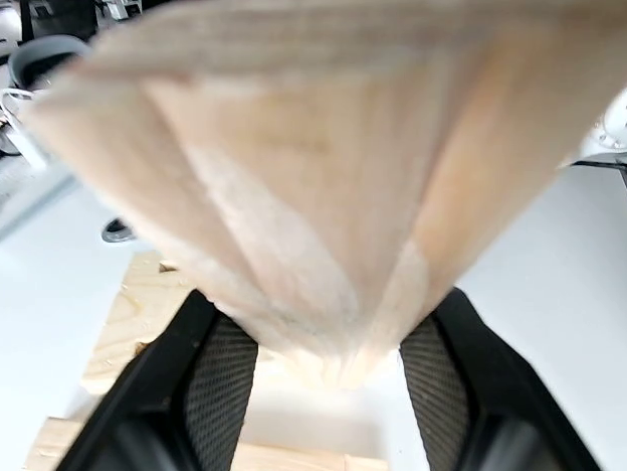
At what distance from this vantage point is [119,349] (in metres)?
0.239

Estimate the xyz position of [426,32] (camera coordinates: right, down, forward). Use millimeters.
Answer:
(24, -43, 67)

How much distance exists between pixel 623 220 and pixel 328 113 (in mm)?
430

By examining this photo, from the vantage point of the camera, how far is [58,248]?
1.192 ft

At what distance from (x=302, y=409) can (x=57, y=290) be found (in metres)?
0.282

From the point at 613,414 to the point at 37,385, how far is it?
1.445 ft

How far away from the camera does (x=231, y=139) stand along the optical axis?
0.073 metres

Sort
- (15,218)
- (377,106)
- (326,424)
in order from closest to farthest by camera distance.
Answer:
(377,106), (326,424), (15,218)

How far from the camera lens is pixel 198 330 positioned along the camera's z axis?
0.060 meters

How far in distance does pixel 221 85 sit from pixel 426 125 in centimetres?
5.0

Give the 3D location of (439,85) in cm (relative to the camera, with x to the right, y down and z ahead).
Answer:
(2.6, -3.0, 6.3)

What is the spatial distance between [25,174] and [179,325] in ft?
1.771

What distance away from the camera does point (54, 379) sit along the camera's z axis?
0.248 m

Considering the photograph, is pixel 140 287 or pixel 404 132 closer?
pixel 404 132

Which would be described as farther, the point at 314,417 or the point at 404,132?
the point at 314,417

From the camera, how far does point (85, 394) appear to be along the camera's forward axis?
238 mm

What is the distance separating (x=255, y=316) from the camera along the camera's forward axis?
67mm

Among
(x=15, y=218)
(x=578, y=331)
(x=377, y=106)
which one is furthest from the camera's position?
(x=15, y=218)

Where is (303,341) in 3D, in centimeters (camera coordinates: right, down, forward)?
(-0.2, 2.5, 6.9)

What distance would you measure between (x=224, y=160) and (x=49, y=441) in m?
0.256

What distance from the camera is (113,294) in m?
0.307

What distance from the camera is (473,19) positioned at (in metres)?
0.068
